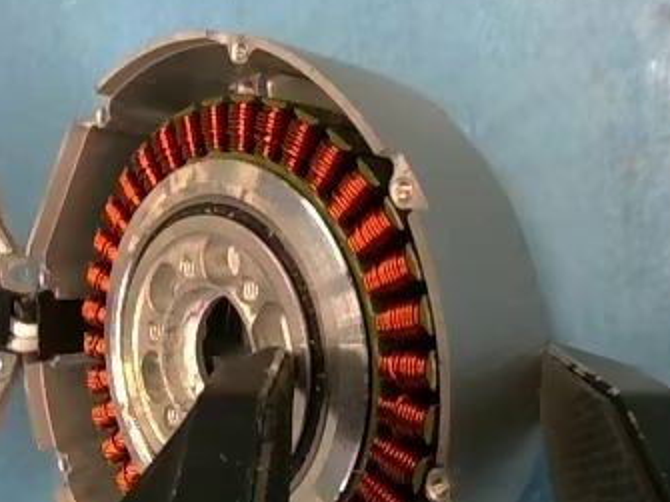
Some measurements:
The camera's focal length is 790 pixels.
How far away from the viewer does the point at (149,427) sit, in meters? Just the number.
0.133
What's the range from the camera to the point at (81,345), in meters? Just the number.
0.135
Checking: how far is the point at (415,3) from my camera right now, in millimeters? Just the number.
144
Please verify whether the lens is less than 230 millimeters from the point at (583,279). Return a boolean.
true
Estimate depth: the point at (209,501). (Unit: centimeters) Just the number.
6.9
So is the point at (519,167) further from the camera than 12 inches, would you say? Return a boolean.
false
